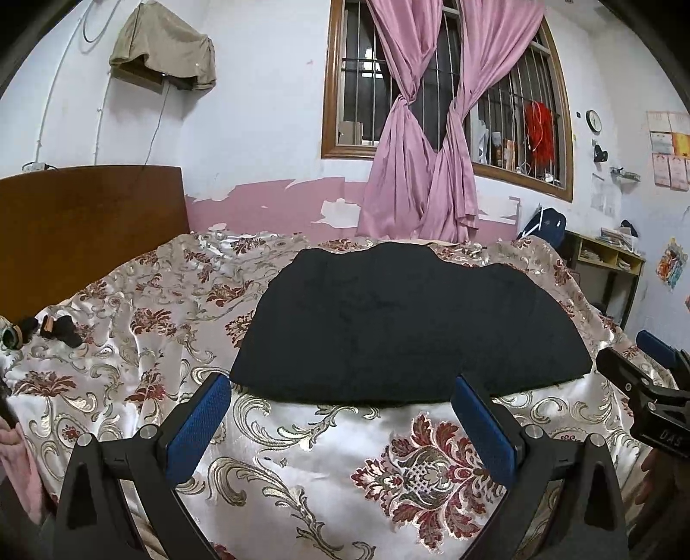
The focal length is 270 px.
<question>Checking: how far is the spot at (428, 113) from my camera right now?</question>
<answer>About 1217 mm.</answer>
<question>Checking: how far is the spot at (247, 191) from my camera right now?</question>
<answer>About 1393 mm.</answer>
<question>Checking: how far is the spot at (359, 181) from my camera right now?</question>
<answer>About 1362 mm.</answer>
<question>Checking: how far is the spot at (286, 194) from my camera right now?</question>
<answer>About 1402 mm.</answer>
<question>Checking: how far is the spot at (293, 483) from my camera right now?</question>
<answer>About 225 mm.</answer>
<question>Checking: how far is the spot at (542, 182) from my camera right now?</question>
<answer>About 1266 mm.</answer>
